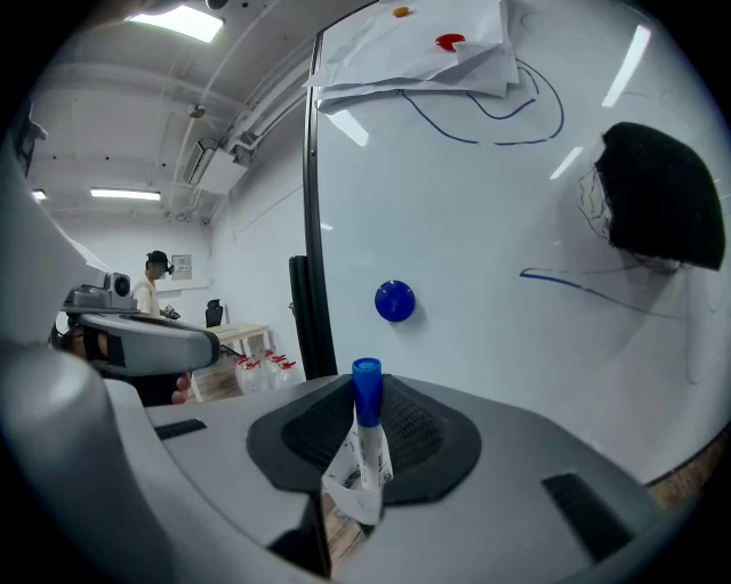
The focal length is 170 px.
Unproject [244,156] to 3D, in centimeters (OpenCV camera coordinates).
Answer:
(-167.5, -184.1, 170.0)

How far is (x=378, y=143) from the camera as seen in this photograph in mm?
118

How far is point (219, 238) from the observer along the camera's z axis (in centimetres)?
279.8

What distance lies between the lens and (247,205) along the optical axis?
2.118m

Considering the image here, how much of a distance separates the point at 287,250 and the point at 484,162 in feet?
6.044

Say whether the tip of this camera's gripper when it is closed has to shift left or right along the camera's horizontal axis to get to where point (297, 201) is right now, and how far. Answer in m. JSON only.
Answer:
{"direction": "left", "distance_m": 0.692}

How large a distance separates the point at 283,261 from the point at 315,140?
5.734 ft

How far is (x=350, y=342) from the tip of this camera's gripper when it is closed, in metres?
0.045

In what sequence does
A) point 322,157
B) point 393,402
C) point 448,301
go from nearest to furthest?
point 393,402 → point 448,301 → point 322,157

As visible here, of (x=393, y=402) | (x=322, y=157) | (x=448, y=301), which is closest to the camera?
(x=393, y=402)

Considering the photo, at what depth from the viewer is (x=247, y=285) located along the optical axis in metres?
2.197

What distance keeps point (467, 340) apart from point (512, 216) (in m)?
0.083

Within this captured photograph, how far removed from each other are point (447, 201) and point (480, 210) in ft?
0.072

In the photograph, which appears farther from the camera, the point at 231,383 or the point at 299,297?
the point at 231,383

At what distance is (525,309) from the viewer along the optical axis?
82mm

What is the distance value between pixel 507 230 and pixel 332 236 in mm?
133

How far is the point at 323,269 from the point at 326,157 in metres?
0.116

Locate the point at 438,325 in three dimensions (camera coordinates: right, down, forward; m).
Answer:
(0.048, 0.023, 0.110)

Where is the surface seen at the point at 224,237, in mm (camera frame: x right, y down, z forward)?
(-2720, -1016, 2651)

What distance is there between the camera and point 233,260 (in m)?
2.430

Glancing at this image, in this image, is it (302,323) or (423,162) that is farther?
(302,323)

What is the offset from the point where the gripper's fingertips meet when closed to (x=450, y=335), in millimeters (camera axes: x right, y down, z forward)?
(62, -23, 0)

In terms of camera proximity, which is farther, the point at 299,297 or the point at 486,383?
the point at 299,297

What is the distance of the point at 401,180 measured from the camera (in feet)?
0.371

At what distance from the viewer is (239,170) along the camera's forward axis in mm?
1857

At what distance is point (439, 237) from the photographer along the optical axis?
0.105 m

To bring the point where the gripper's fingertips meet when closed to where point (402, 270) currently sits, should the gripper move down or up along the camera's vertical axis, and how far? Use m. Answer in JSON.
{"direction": "up", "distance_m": 0.067}
